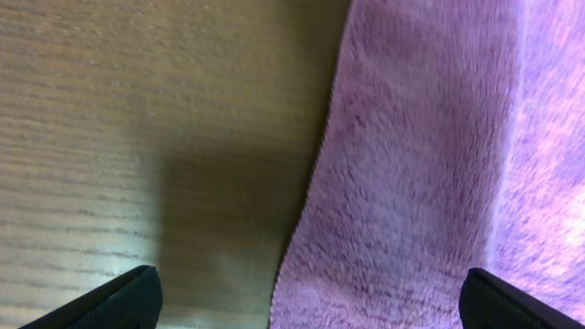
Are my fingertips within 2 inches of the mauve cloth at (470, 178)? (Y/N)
N
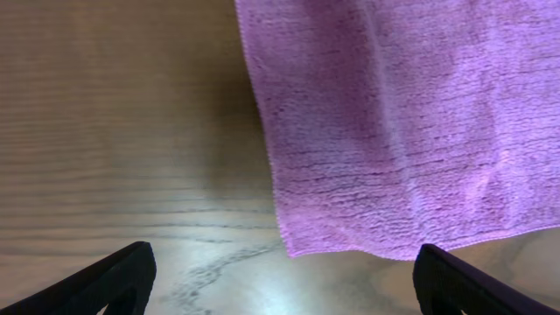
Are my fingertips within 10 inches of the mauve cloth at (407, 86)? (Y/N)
Y
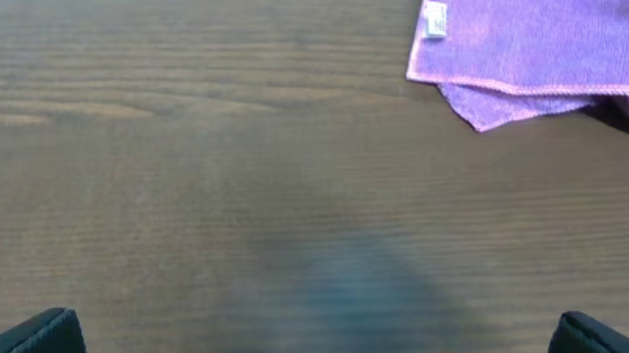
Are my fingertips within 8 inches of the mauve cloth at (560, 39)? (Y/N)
N
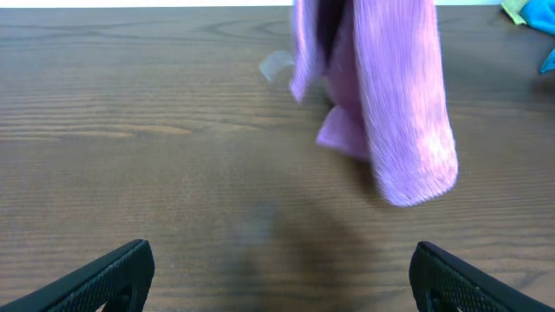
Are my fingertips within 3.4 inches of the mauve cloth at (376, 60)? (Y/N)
N
